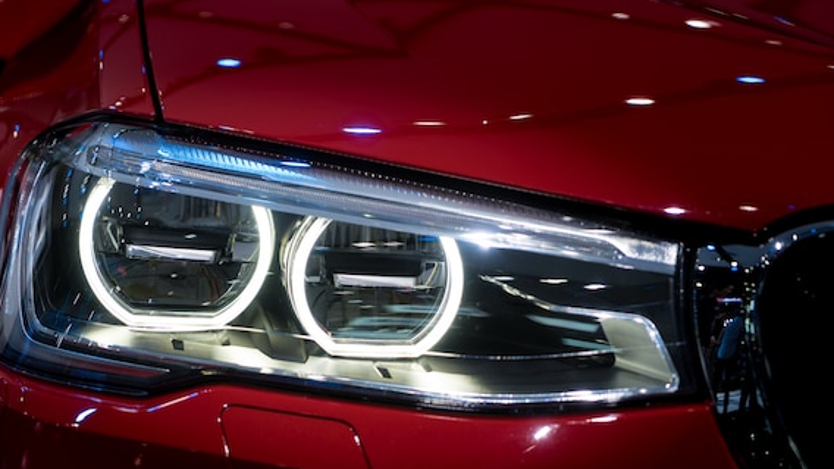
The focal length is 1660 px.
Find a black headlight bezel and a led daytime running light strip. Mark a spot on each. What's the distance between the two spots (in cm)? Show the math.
Black headlight bezel: at (341, 388), depth ≈ 117.6 cm
Led daytime running light strip: at (173, 318), depth ≈ 122.7 cm
Difference across the image ≈ 13.3 cm
Depth difference = 122.7 - 117.6 = 5.1 cm
Straight-line distance = √(difference across the image² + depth difference²) = √(13.3² + 5.1²) = 14.2 cm
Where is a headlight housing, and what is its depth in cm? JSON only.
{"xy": [319, 280], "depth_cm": 122.2}
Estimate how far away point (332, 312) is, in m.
1.222
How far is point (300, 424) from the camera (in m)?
1.164
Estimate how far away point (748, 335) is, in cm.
116.3
